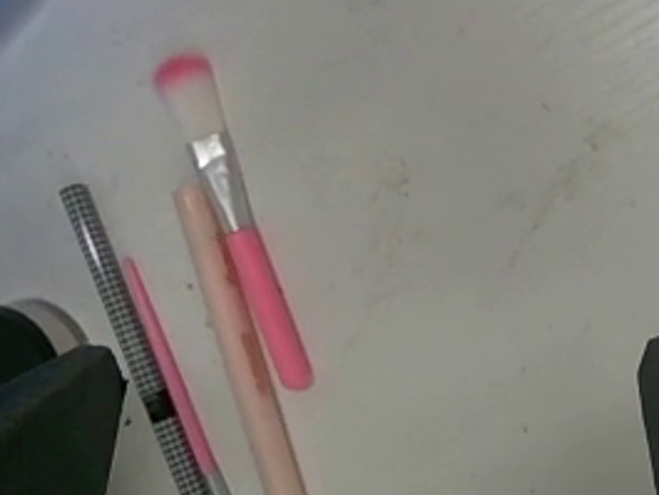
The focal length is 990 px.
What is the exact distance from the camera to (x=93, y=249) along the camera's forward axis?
1.230 ft

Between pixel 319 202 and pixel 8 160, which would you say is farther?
pixel 8 160

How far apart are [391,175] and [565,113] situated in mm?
61

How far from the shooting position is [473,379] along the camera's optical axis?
0.318 metres

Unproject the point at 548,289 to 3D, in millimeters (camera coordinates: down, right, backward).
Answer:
(13, 69, -304)

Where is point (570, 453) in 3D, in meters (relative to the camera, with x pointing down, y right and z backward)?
(0.065, 0.076, -0.306)

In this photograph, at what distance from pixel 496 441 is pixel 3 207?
0.216 meters

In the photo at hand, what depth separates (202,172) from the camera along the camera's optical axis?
0.351m

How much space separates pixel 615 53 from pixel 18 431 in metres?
0.223

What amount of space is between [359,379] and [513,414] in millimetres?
55

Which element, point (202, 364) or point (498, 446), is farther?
point (202, 364)

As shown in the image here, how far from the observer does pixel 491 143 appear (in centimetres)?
30.6

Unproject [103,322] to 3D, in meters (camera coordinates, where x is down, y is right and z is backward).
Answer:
(0.028, -0.086, -0.386)

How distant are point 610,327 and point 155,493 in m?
0.189

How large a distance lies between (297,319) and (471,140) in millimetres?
89

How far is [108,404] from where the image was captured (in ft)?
0.483

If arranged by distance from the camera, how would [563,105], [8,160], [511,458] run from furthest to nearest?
[8,160] > [511,458] > [563,105]

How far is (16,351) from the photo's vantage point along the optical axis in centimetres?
37.3

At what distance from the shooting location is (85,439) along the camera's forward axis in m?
0.136

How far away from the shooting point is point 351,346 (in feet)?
1.106

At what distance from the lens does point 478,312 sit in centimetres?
31.5

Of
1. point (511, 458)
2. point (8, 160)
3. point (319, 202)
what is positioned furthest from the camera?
point (8, 160)

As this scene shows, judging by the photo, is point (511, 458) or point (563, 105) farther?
point (511, 458)
